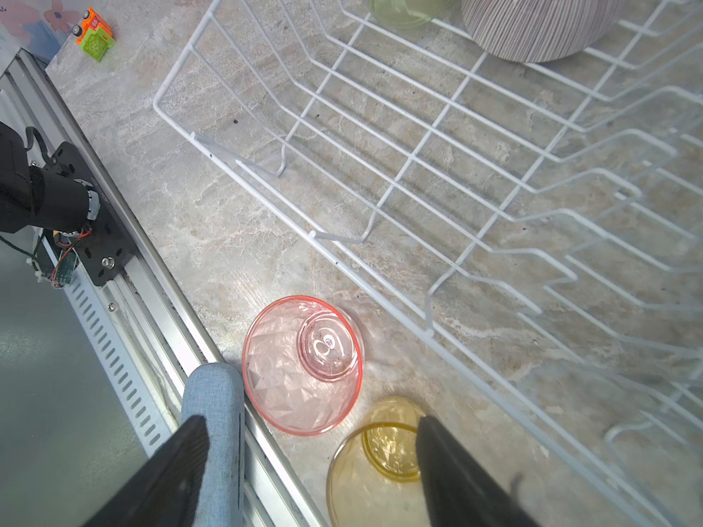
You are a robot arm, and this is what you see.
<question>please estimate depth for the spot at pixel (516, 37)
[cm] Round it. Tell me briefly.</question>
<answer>The estimated depth of the spot at pixel (516, 37) from the camera is 23 cm.</answer>
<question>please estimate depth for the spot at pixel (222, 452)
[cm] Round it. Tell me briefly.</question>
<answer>The estimated depth of the spot at pixel (222, 452) from the camera is 25 cm.</answer>
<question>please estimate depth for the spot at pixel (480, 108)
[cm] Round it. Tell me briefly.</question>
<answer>The estimated depth of the spot at pixel (480, 108) from the camera is 28 cm.</answer>
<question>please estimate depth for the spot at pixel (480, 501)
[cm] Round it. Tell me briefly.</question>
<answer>The estimated depth of the spot at pixel (480, 501) from the camera is 7 cm.</answer>
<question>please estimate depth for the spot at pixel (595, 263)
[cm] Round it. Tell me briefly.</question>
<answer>The estimated depth of the spot at pixel (595, 263) from the camera is 25 cm.</answer>
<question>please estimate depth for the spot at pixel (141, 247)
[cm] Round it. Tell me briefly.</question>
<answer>The estimated depth of the spot at pixel (141, 247) from the camera is 33 cm.</answer>
